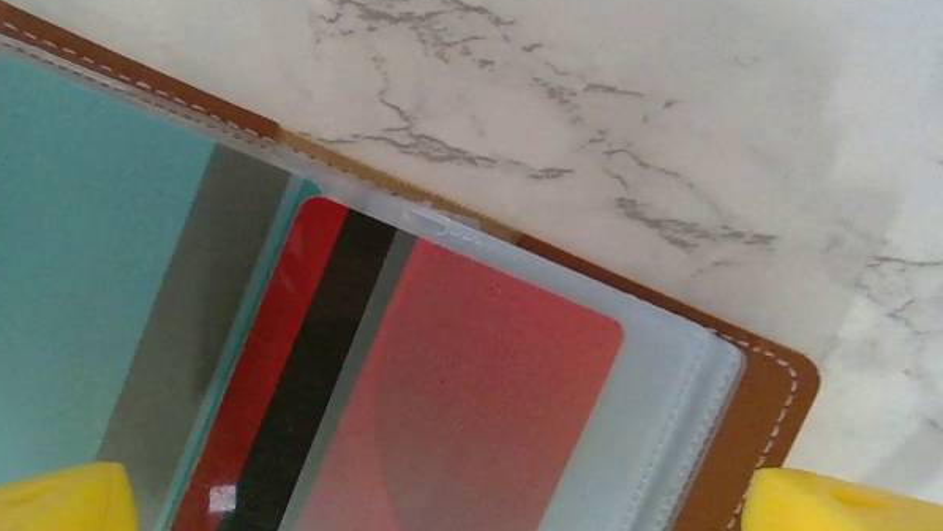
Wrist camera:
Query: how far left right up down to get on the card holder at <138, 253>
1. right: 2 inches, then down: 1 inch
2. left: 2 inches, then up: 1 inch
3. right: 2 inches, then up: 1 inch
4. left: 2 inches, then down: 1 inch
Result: 2
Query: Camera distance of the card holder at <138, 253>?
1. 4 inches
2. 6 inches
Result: 1
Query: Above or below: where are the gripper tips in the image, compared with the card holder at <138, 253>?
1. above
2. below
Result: 2
